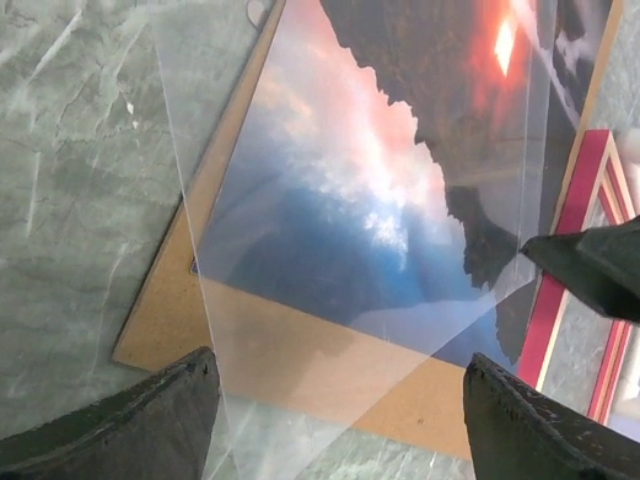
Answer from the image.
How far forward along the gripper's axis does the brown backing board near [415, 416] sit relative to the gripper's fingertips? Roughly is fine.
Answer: 57 millimeters from the fingertips.
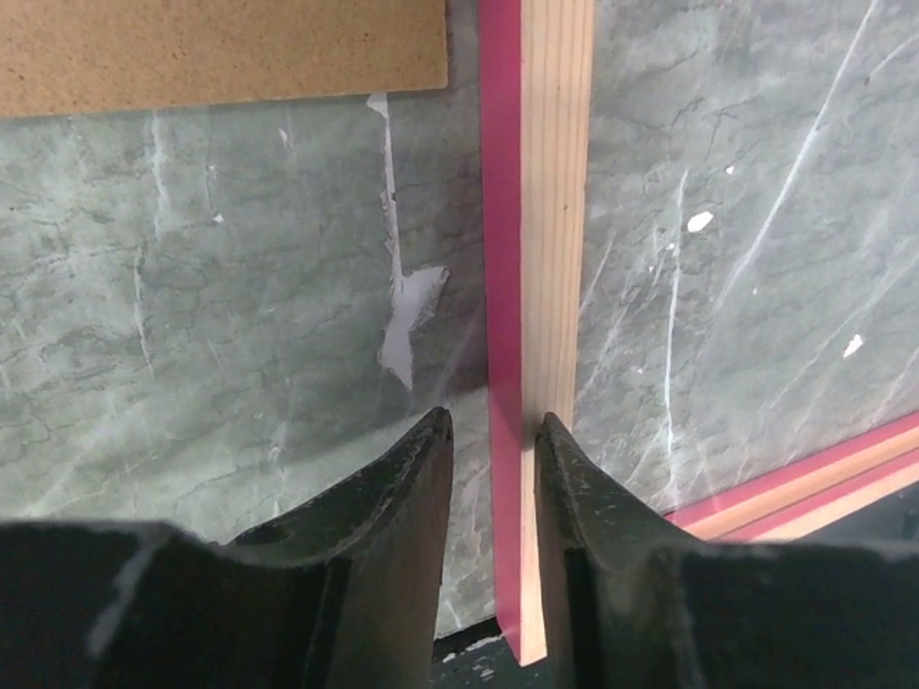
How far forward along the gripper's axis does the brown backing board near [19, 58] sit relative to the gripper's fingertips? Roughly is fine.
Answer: 7 millimeters from the fingertips.
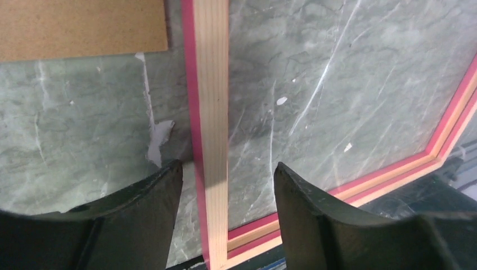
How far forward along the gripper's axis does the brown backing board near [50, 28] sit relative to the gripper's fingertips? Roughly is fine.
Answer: 6 millimeters from the fingertips.
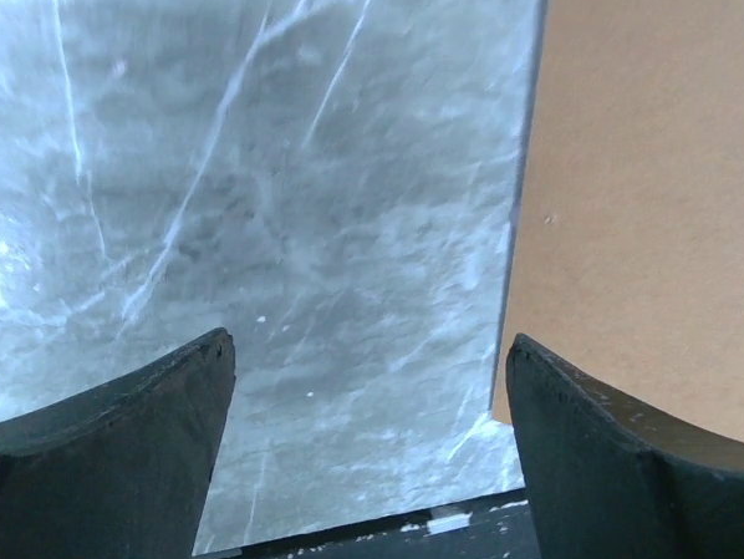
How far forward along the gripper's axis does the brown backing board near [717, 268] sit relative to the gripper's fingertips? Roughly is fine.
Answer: 111 millimeters from the fingertips.
